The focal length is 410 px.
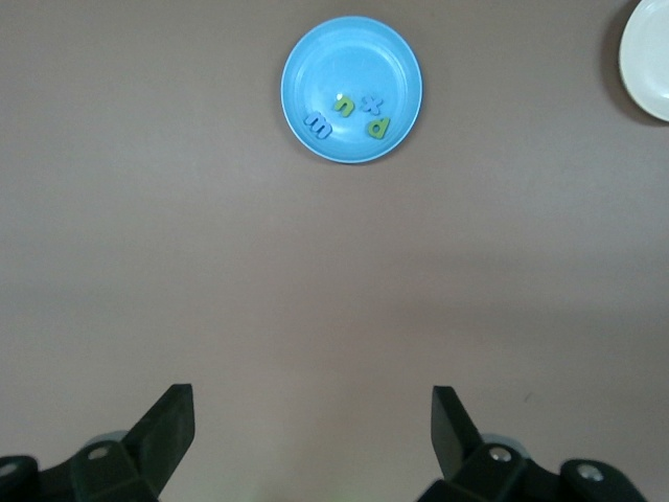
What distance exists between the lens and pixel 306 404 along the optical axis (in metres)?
0.66

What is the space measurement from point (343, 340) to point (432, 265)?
0.601 ft

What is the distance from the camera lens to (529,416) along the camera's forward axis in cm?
65.5

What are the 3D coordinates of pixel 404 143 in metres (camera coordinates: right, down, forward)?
(0.098, -0.166, 0.602)

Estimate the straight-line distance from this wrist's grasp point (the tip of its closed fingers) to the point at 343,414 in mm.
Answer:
538

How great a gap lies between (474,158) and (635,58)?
0.25 metres

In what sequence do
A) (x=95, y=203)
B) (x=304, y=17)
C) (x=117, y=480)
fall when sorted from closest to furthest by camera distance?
(x=117, y=480) < (x=304, y=17) < (x=95, y=203)

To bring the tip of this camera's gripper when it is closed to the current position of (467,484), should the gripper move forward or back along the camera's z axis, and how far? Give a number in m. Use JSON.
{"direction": "back", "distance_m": 0.075}

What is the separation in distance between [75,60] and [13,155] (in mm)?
176

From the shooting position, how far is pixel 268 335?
0.65 m

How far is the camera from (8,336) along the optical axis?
25.94 inches

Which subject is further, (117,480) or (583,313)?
(583,313)

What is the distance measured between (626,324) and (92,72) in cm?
90.5

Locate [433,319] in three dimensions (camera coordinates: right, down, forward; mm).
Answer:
(150, 101, 637)

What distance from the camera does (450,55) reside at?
0.58 metres

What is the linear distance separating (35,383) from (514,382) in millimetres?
790

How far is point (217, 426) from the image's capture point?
672 millimetres

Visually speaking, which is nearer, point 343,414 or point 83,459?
point 83,459

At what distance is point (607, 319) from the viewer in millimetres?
631

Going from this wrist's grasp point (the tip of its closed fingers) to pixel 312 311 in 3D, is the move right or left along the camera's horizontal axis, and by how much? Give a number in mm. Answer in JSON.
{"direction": "left", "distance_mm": 30}

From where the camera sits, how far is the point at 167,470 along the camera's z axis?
0.13 metres

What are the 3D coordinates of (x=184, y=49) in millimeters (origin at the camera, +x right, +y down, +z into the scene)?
(-226, -303, 591)

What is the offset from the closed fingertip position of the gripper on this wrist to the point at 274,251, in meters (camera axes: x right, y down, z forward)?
(-0.088, -0.068, 0.465)

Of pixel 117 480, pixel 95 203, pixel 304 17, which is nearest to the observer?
pixel 117 480

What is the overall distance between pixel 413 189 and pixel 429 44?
0.21 m

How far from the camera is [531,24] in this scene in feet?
1.88
